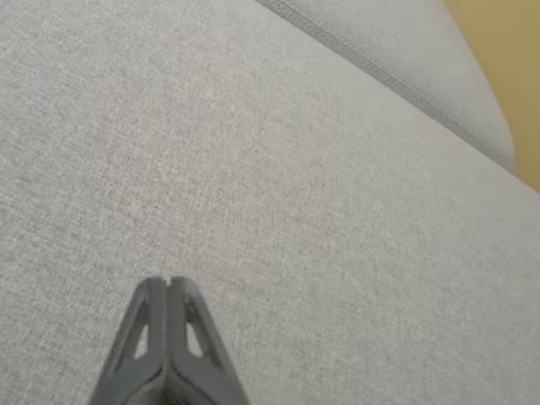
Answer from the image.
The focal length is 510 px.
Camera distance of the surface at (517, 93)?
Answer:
Close to 0.925 meters.
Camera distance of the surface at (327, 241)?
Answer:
Close to 0.244 meters.
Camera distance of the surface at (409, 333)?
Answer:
Close to 0.240 meters.
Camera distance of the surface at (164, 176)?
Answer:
Close to 0.206 meters.
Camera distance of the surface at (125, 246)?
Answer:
Close to 0.174 meters.
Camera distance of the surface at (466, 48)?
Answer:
Close to 0.919 meters.
